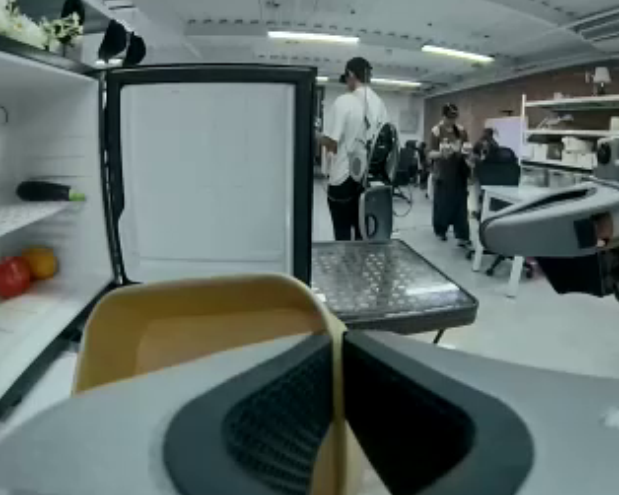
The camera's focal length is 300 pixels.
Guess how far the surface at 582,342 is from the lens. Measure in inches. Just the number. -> 59.2
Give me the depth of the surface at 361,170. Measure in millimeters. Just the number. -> 1840
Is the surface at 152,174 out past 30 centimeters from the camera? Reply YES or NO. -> YES.
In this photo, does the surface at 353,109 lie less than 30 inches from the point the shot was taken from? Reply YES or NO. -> NO.
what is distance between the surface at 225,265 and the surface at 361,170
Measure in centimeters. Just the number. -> 142.4
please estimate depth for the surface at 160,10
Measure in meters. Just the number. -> 2.809
